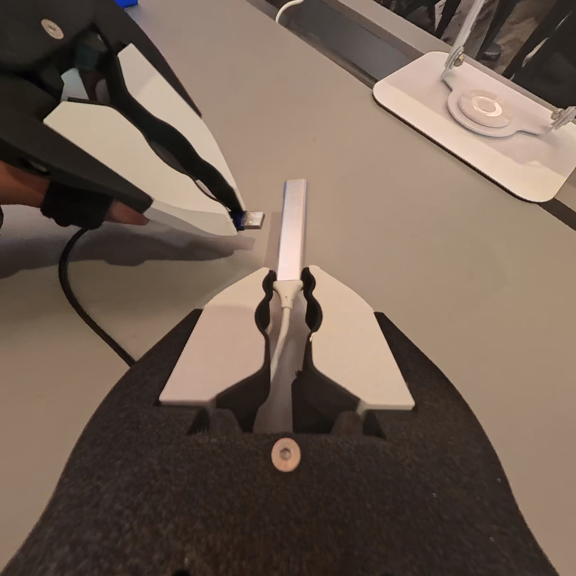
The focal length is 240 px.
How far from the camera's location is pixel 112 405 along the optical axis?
6.1 cm

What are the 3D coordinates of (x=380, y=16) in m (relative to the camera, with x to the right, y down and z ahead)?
(0.139, -0.406, 0.362)

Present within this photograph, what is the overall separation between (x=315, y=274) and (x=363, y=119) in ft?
0.816

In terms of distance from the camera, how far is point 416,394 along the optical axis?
0.065 metres

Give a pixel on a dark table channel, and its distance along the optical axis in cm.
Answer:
[343, 40], 32.8 cm

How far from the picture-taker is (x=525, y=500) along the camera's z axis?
14.6cm

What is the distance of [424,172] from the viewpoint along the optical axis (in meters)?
0.246

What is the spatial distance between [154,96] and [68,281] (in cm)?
13.9

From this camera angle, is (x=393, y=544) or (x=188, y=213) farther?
(x=188, y=213)

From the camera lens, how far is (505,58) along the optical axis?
1.854 meters

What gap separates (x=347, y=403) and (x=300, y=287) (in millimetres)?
70

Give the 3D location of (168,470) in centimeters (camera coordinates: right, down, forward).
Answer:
(-2.3, 3.5, 4.7)

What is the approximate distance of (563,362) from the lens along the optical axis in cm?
18.2

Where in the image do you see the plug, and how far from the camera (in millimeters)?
(253, 220), 156 millimeters

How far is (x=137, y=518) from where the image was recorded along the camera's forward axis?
0.041 m

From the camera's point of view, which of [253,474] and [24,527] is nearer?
[253,474]

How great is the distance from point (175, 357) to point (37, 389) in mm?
144

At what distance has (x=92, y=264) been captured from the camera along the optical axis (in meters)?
0.180

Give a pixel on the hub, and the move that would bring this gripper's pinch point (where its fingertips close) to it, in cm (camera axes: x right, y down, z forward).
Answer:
[293,230], offset (0.3, -2.5, 0.1)

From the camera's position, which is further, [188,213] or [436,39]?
[436,39]
